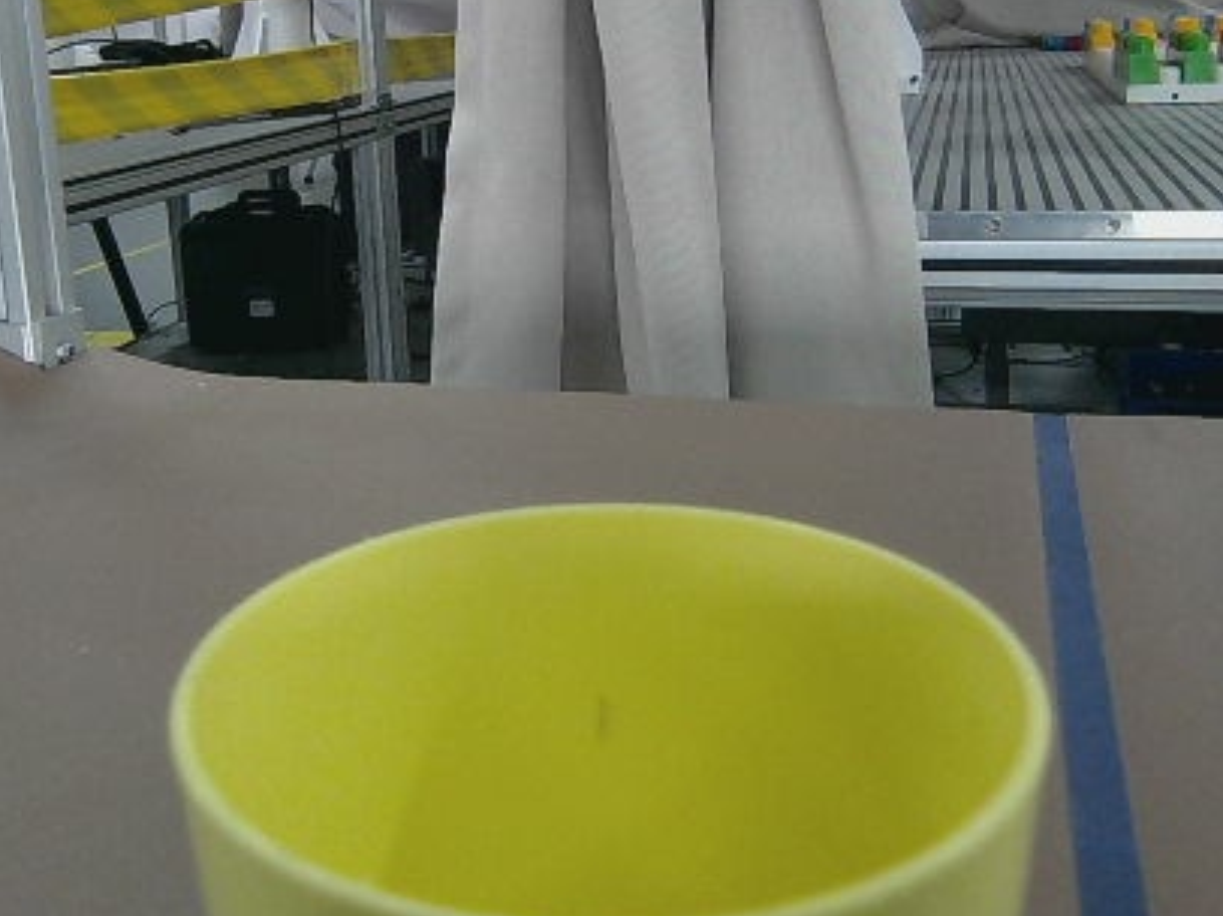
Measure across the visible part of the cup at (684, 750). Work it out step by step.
Real size ≈ 7.1 cm
Edge pixels: (173, 750), (1046, 750)
Size in pixels = 1046 - 173 = 873 px
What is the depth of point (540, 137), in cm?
102.0
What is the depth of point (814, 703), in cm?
15.2
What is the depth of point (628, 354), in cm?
103.7
